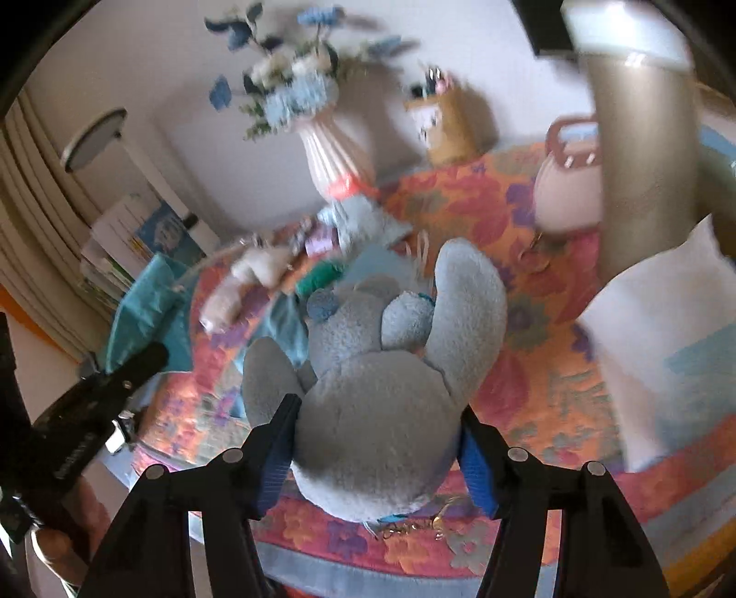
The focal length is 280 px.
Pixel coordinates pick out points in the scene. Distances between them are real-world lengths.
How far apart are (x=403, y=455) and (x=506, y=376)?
11.2 cm

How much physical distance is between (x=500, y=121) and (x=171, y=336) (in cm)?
54.7

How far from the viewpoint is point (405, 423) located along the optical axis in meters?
0.087

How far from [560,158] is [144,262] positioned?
714 millimetres

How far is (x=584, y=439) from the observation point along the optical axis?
11.7cm

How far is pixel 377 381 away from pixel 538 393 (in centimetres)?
11.5

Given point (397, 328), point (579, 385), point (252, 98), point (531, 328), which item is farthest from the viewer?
point (252, 98)

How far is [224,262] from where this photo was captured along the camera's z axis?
50.4 centimetres

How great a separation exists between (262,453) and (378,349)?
56 mm

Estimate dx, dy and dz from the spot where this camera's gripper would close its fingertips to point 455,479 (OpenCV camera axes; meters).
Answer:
(0.047, 0.051, 0.012)

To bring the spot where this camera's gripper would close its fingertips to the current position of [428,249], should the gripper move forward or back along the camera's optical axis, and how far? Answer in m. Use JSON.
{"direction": "forward", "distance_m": 0.146}

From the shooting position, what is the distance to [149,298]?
128 mm

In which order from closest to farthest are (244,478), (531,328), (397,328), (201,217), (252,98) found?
(244,478) → (397,328) → (531,328) → (252,98) → (201,217)

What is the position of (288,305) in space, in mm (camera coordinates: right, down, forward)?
(-83, -21, 275)

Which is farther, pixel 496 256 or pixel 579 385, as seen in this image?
pixel 496 256

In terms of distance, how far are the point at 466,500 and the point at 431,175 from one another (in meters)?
0.403

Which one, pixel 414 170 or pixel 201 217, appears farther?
pixel 201 217

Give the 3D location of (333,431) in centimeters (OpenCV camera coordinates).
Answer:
(-1.3, 3.5, 9.0)

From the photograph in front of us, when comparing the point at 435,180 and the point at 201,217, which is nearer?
the point at 435,180

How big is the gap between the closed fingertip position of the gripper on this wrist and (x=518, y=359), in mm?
103

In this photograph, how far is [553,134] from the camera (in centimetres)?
14.8

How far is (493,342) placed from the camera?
0.094 m

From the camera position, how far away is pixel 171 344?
0.482 ft

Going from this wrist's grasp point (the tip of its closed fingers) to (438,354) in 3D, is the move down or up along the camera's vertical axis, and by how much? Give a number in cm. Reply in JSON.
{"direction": "up", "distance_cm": 2.7}

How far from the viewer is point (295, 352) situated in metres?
0.244

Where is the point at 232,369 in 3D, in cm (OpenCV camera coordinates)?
(-16.1, 5.0, 29.9)

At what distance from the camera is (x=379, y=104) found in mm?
369
